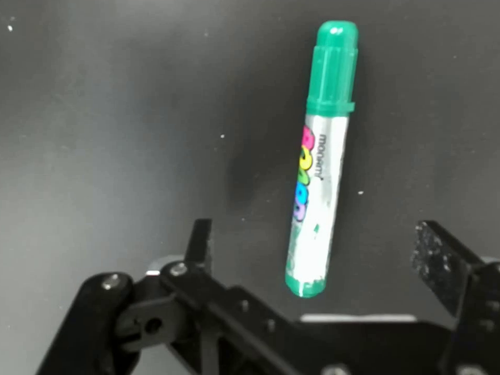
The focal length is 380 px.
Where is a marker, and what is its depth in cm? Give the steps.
Pixel: (323, 161)
Edges: (300, 156), (342, 161)
Apparent size = √((342 - 300)² + (161 - 156)²) = 42 px
Actual size ≈ 1.7 cm
Depth = focal length · actual size / apparent size = 380 · 1.7 / 42 = 15.4 cm
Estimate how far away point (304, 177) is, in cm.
15.7
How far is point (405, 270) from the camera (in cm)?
19.8
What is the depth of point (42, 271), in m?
0.186
